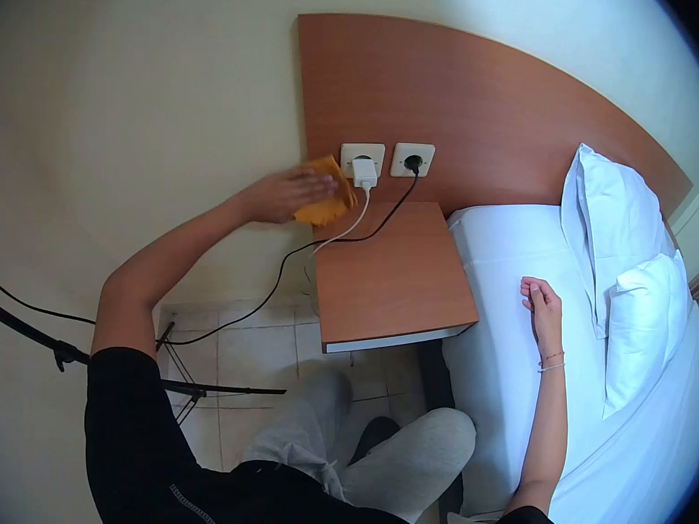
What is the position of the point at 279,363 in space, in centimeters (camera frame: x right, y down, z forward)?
(-23.9, 35.6, 89.9)

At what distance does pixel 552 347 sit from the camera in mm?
387

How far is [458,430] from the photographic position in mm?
392

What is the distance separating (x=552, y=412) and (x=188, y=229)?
706 millimetres

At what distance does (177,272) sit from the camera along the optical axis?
0.354m

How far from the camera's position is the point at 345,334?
1.500 ft

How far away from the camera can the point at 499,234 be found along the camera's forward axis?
566 millimetres

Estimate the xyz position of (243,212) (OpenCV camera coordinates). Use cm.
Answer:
(-18.8, -8.9, 46.3)

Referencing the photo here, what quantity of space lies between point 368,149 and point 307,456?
2.041ft

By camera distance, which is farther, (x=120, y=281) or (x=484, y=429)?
(x=484, y=429)

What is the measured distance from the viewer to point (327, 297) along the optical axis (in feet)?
1.563

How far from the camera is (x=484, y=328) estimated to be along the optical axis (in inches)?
18.22

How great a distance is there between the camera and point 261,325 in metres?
0.958

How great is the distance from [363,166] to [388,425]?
767 mm

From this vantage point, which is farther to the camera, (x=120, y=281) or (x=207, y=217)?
(x=207, y=217)

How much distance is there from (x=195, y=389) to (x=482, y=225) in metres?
0.938

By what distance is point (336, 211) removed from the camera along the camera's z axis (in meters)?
0.571

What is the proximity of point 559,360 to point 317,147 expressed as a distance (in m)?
0.583

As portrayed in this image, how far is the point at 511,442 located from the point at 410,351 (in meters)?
0.484

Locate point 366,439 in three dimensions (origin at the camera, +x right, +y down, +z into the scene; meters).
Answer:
(0.065, 0.558, 0.746)
